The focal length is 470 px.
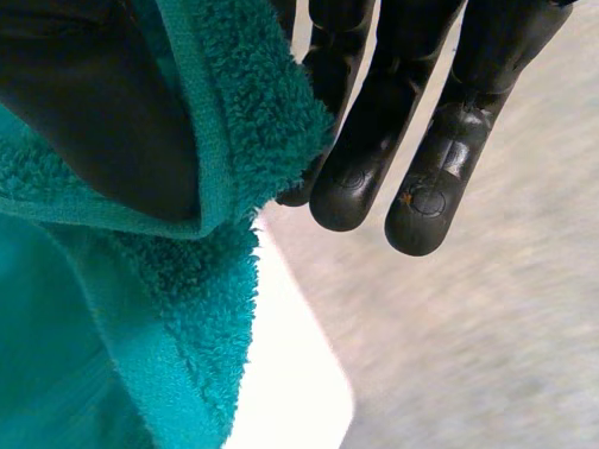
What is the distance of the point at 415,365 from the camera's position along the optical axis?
0.746m

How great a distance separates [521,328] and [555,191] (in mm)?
200

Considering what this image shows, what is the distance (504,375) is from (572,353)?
96 mm

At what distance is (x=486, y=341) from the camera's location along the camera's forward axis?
70.6 cm

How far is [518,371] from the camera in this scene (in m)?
0.699

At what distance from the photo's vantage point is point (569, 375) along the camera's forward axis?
67.8 cm

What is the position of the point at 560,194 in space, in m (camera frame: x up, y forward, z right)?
(0.040, 0.645, 0.348)

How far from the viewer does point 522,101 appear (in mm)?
641

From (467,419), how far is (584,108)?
478 millimetres

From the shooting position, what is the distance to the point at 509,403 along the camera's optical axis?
0.711 m

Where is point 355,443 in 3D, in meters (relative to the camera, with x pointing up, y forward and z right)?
(-0.378, 0.798, 0.097)

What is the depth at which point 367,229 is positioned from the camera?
0.733 m

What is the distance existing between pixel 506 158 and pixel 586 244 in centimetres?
15.5

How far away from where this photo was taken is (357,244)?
0.743 meters

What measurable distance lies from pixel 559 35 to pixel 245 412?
2.080 feet

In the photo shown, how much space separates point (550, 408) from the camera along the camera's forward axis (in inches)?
27.29

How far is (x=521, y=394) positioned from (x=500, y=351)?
0.073 meters

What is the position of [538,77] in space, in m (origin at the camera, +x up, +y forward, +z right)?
(0.191, 0.631, 0.311)
